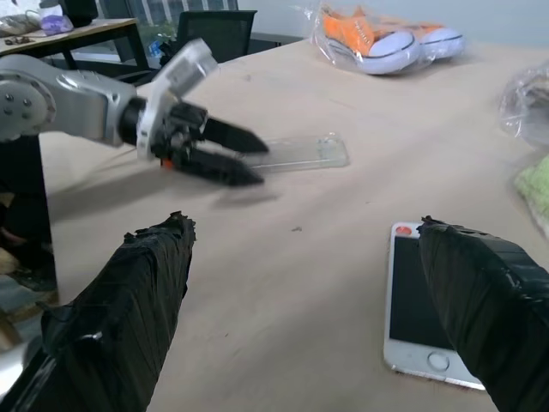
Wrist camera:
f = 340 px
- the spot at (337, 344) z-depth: 0.195 m
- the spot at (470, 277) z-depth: 0.072 m
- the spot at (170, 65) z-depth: 0.286 m
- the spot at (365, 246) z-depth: 0.252 m
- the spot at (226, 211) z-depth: 0.296 m
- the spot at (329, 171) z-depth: 0.336 m
